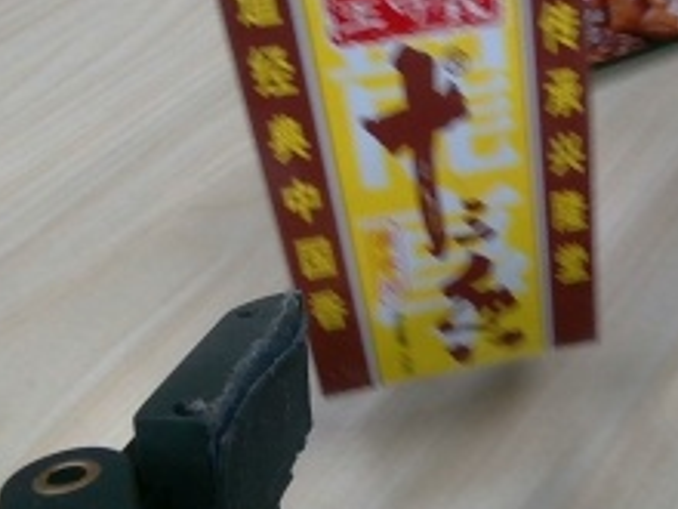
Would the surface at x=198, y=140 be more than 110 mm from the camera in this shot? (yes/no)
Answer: yes
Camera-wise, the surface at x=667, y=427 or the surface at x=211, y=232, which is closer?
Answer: the surface at x=667, y=427
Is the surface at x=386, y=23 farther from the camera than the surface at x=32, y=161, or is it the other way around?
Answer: the surface at x=32, y=161
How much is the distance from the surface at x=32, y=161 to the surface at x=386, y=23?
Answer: about 184 mm
